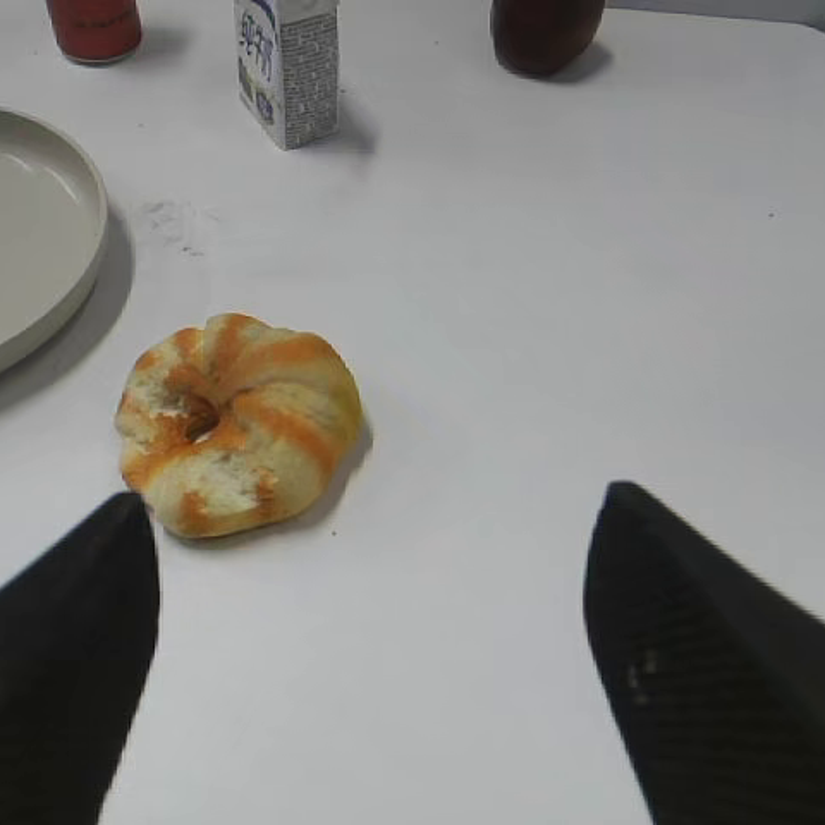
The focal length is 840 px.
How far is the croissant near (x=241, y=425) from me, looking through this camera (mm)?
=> The camera is 336 mm from the croissant near (x=241, y=425).
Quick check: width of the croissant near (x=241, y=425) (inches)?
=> roughly 4.1 in
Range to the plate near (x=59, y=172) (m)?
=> Roughly 0.471 m.
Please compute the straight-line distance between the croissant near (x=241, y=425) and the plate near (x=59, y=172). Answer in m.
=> It comes to 0.226 m.
